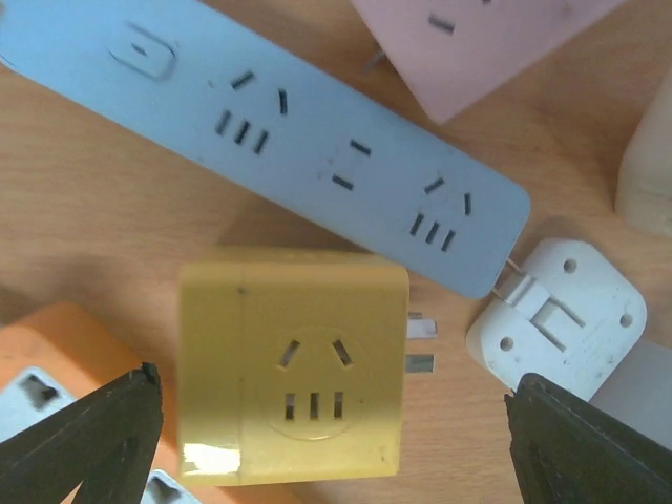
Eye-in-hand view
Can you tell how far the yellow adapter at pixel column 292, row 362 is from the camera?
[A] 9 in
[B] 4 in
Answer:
B
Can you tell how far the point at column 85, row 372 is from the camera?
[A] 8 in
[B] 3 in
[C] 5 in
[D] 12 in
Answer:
C
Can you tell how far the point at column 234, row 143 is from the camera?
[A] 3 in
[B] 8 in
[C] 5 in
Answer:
C
